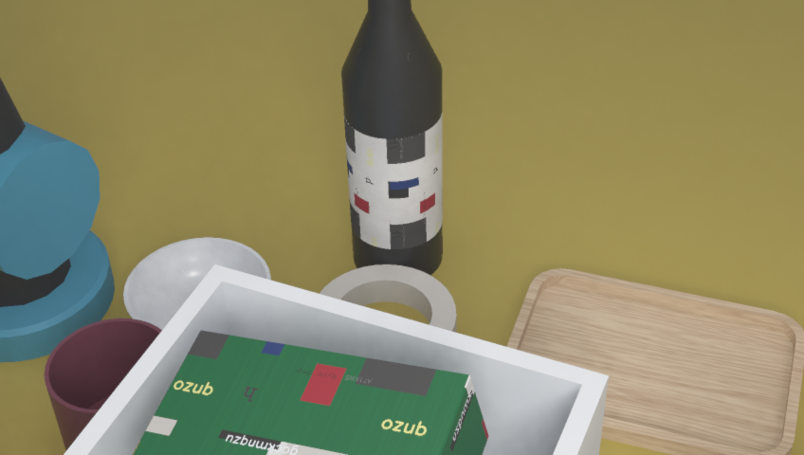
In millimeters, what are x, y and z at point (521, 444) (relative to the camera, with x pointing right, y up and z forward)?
(74, -134, 761)

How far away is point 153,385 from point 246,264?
29.6cm

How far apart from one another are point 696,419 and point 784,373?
8.7 centimetres

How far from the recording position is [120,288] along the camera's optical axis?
102.7cm

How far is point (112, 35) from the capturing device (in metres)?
1.332

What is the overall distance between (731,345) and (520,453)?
267 millimetres

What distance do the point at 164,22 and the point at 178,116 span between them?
183 millimetres

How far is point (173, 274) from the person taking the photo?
3.350 feet

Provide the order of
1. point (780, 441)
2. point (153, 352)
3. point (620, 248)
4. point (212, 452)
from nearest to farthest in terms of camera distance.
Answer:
point (212, 452)
point (153, 352)
point (780, 441)
point (620, 248)

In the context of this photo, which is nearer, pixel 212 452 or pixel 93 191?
pixel 212 452

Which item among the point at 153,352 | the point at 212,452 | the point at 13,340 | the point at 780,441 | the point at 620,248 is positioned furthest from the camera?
the point at 620,248

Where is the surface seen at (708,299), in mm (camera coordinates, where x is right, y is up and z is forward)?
(243, -57, 981)

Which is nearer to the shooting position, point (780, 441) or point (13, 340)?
point (780, 441)

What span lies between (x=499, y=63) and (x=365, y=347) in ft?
1.890

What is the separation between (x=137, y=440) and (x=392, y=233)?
1.056 ft

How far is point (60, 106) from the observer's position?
1232mm

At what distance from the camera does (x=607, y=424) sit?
885mm

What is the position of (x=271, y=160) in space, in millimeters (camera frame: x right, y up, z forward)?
(-122, 63, 1156)

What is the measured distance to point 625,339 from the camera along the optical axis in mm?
964

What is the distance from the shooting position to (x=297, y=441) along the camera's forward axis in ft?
2.143

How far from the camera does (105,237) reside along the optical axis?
3.534 feet

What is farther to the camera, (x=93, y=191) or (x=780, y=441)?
(x=93, y=191)

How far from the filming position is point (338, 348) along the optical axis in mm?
775
